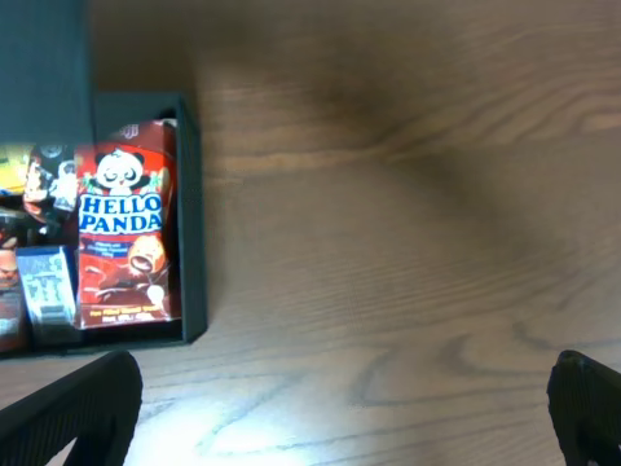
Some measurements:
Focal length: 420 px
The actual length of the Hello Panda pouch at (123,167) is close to 14.2 centimetres.
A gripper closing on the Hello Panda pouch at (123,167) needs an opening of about 5.9 centimetres.
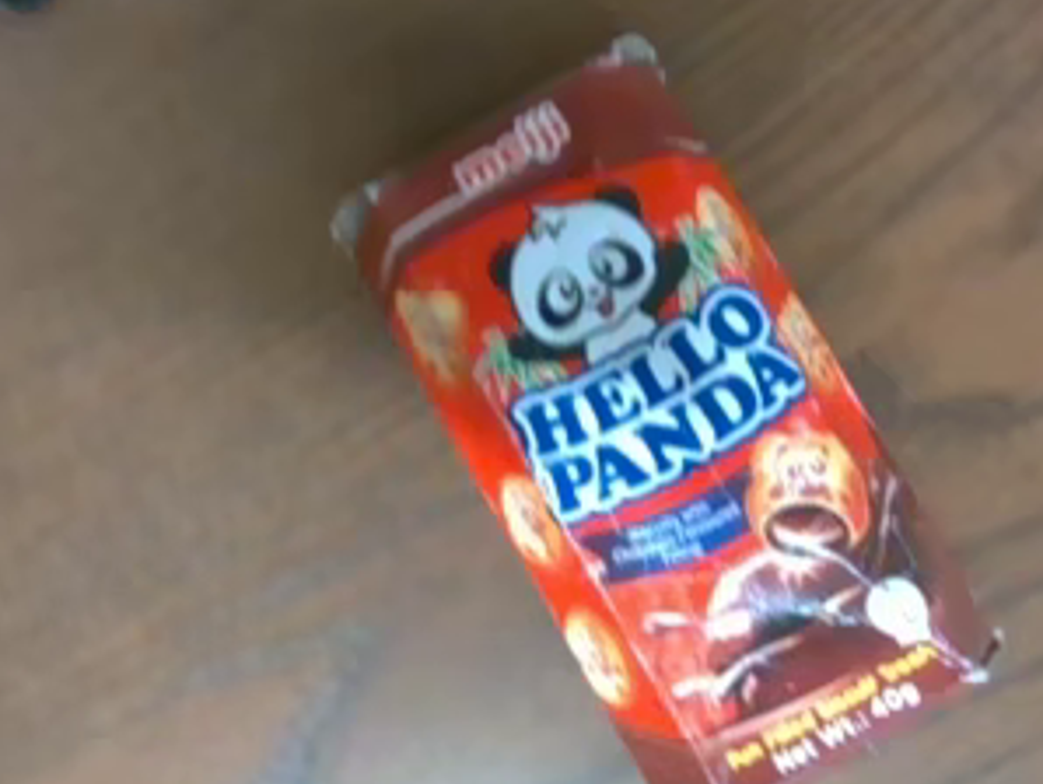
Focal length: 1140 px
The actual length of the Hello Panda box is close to 13.9 centimetres.
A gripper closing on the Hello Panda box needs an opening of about 7.4 centimetres.
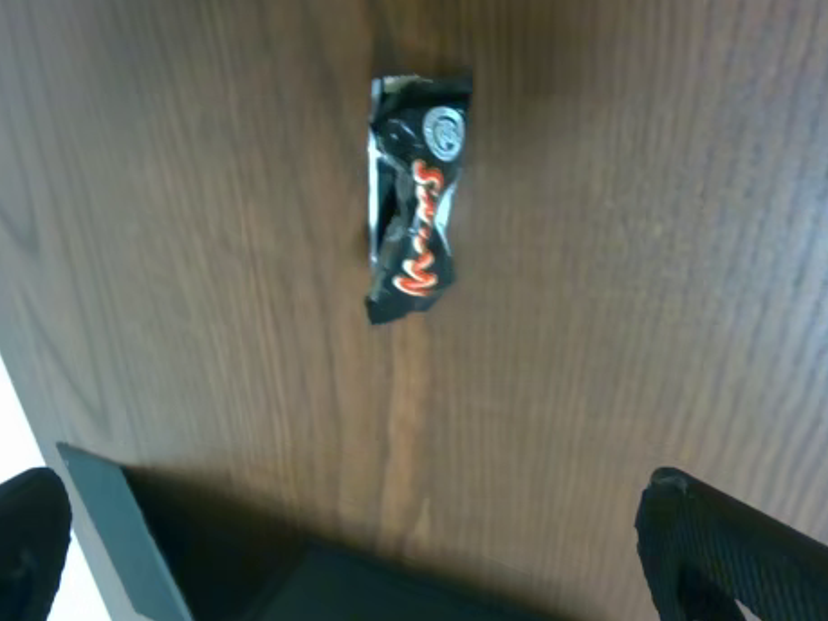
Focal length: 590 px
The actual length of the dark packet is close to 7.8 centimetres.
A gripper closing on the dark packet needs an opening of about 2.9 centimetres.
